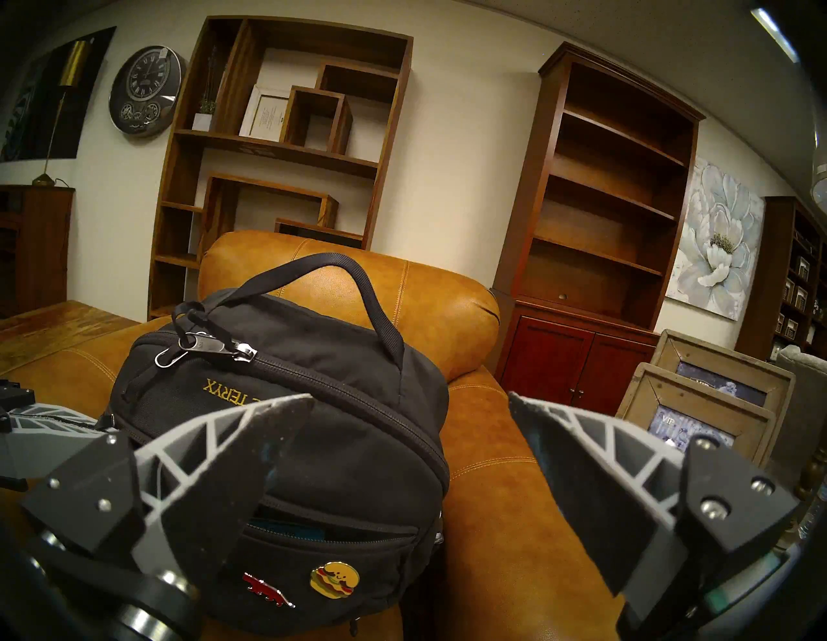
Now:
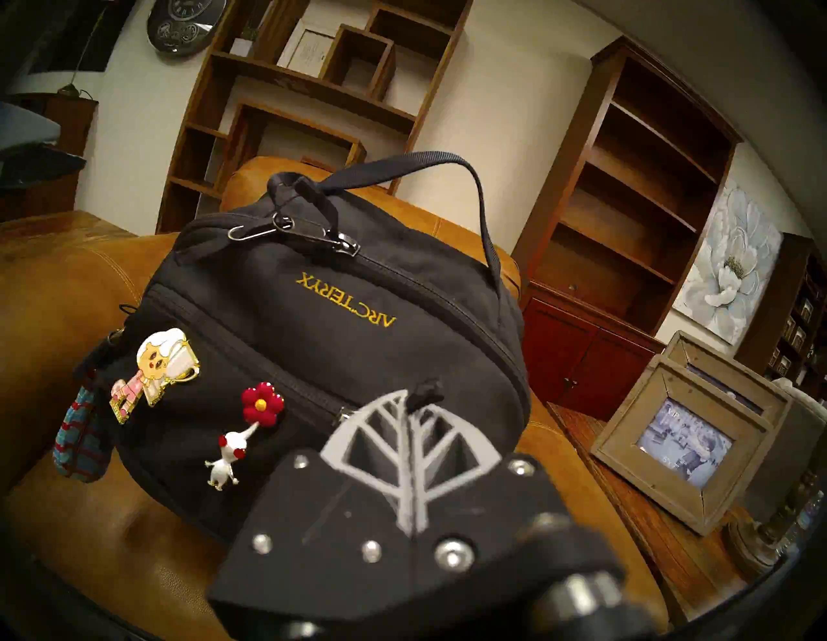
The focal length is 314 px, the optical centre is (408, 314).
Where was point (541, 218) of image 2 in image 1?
[516, 237]
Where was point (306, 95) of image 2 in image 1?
[272, 158]
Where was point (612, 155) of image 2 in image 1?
[574, 162]
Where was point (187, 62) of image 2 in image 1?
[153, 141]
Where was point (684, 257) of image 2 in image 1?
[667, 246]
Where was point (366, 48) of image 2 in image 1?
[320, 105]
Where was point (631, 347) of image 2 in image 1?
[631, 346]
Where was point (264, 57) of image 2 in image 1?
[225, 128]
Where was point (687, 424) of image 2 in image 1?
[684, 428]
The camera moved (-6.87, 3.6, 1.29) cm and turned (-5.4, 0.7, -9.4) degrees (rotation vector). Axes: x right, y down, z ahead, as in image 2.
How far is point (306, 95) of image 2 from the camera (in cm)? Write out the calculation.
Same point in image 1: (272, 158)
Lens distortion: too large to triangulate
Estimated depth ≈ 156.2 cm
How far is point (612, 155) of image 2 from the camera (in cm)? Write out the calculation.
Same point in image 1: (574, 162)
Lens distortion: too large to triangulate
Estimated depth ≈ 161.9 cm
